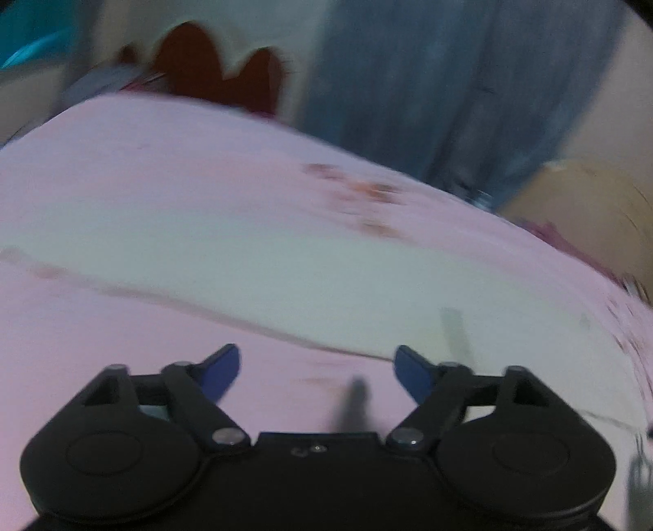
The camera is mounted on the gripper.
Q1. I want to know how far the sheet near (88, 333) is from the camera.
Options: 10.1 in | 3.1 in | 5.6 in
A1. 5.6 in

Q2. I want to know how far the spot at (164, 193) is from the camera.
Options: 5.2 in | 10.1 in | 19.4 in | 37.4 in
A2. 10.1 in

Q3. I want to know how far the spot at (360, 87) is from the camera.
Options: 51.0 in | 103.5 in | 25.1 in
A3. 51.0 in

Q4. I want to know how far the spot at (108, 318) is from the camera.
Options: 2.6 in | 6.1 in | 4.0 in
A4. 6.1 in

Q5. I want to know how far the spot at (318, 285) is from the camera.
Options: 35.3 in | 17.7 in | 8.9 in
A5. 8.9 in

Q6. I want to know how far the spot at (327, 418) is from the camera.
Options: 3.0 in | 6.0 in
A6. 6.0 in

